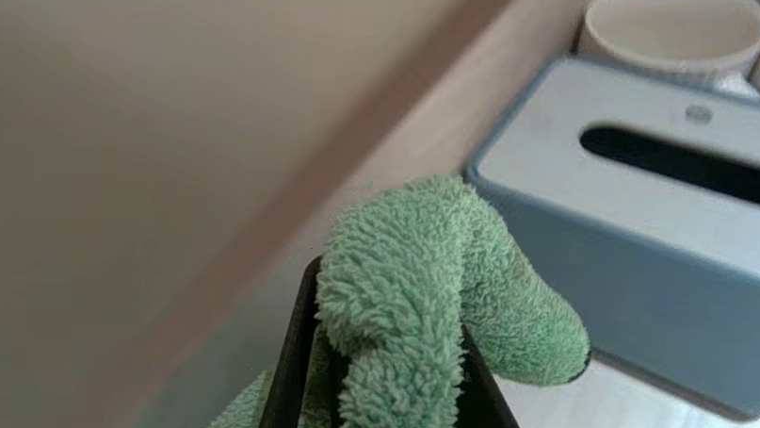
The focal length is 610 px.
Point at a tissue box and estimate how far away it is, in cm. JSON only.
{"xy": [689, 220], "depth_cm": 24.7}
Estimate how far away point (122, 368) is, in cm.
16.1
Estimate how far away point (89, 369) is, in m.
0.154
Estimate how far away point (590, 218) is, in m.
0.255
